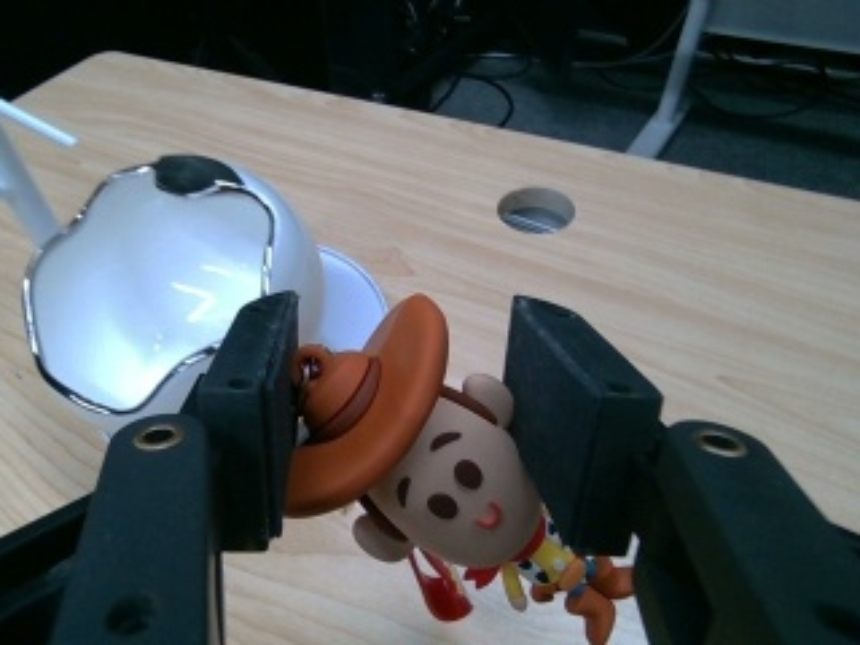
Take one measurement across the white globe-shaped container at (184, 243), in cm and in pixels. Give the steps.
Physical size ≈ 13.5 cm
Opposite edges: (28, 334), (309, 234)
Apparent size = √((309 - 28)² + (334 - 234)²) = 298 px
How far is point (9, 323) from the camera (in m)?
0.377
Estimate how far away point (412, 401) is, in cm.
8.7
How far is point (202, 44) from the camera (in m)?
1.421
